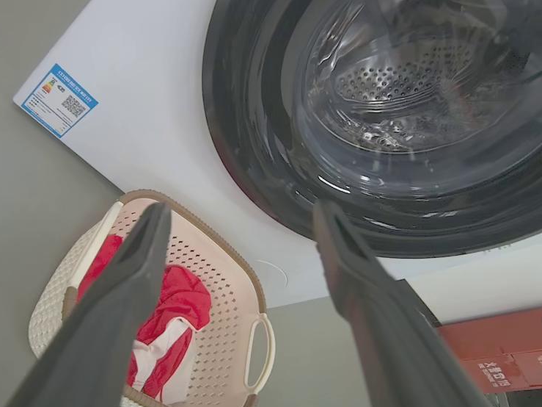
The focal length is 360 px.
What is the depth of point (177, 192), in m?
0.57
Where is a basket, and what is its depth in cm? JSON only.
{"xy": [222, 273], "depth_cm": 59.3}
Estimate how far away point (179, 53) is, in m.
0.41
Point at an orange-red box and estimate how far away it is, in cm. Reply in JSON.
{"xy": [513, 346], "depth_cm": 137.4}
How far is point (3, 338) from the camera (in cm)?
41.5
